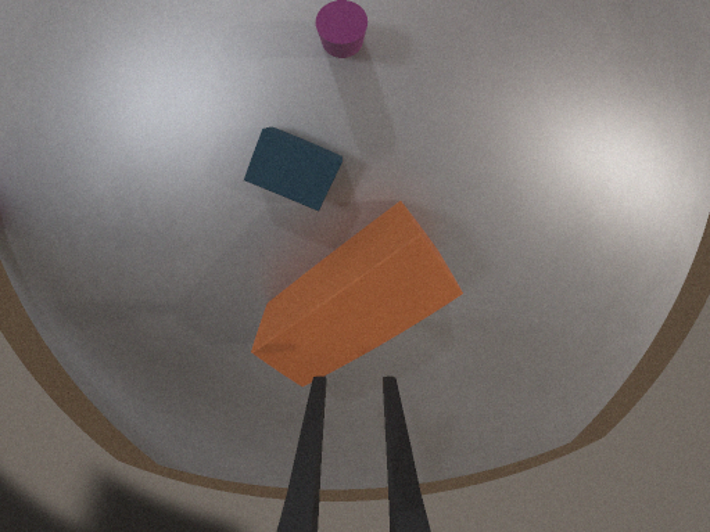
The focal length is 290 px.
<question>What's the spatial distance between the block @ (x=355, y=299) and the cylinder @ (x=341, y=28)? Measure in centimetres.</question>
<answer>13.5</answer>
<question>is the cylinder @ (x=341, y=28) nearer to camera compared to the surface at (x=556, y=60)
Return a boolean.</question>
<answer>true</answer>
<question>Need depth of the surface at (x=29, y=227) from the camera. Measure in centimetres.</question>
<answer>16.6</answer>
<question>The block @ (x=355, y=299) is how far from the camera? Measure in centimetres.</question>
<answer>15.1</answer>
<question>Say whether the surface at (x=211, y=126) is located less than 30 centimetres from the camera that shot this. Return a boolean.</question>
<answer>true</answer>
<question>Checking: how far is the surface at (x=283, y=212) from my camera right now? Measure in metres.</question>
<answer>0.181</answer>
